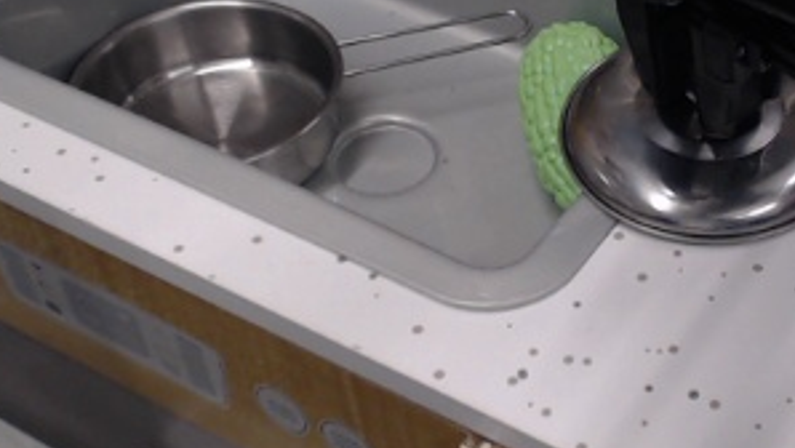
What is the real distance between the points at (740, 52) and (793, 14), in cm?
2.4
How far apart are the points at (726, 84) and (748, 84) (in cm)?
0.6
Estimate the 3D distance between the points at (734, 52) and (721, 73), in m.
0.01
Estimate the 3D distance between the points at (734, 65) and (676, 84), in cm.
5.2
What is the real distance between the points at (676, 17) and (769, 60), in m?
0.04
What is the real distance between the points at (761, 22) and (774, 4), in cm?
1.7
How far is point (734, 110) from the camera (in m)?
0.47
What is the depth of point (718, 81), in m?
0.46
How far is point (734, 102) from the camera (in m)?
0.46
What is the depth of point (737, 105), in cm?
46.3
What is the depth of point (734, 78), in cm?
45.2
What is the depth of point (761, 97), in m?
0.48
